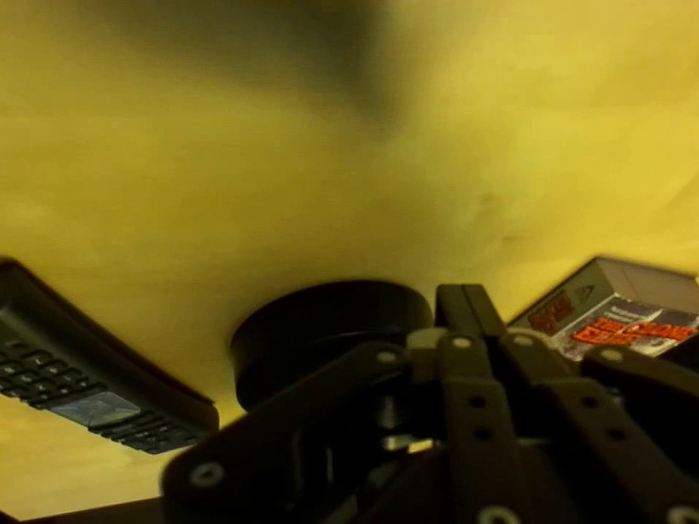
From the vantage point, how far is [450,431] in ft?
0.291

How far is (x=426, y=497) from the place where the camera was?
0.082m

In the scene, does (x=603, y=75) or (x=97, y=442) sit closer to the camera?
(x=603, y=75)

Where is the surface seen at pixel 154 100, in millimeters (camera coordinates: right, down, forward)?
(-60, -50, 165)

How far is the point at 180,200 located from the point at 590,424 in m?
0.162

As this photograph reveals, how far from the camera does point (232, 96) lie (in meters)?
0.169

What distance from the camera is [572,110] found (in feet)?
0.652

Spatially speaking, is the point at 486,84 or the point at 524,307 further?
the point at 524,307

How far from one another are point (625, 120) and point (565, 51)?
51 millimetres

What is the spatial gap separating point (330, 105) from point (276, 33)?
0.101 feet

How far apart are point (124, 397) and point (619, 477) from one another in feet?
0.828

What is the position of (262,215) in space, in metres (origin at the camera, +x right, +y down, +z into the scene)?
(-0.035, -0.019, 0.218)

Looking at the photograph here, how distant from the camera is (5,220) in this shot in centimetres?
19.6

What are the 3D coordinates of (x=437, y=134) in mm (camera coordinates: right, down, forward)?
(32, -47, 197)

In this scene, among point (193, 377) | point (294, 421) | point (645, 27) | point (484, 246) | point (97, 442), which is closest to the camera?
point (294, 421)

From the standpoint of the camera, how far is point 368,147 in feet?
0.646

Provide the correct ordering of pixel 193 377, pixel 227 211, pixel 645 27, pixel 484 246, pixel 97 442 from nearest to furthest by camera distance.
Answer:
pixel 645 27, pixel 227 211, pixel 484 246, pixel 193 377, pixel 97 442

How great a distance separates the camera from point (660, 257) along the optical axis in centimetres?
30.8

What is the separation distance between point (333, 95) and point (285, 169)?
0.036m

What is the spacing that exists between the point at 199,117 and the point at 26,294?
10.7 cm

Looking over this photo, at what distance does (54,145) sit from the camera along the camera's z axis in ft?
0.568

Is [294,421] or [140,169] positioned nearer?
[294,421]

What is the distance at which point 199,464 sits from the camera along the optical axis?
0.288 ft
